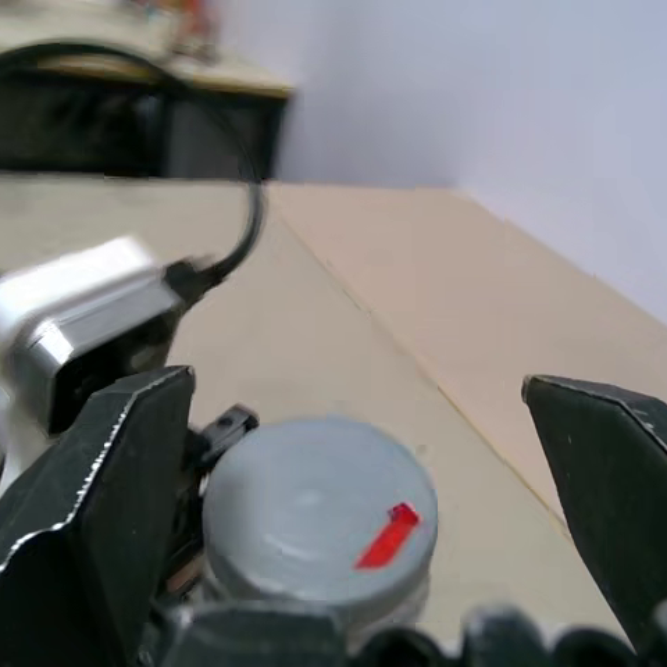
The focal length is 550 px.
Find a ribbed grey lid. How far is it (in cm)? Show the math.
Pixel: (300, 500)
Edge pixels: (207, 487), (434, 545)
Apparent span = √((434 - 207)² + (545 - 487)²) = 234 px
Physical span ≈ 5.1 cm
Distance = focal length × physical span / apparent span = 550 × 5.1 / 234 = 12.0 cm
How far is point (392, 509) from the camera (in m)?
0.12
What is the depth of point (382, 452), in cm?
13.2
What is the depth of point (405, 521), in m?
0.12
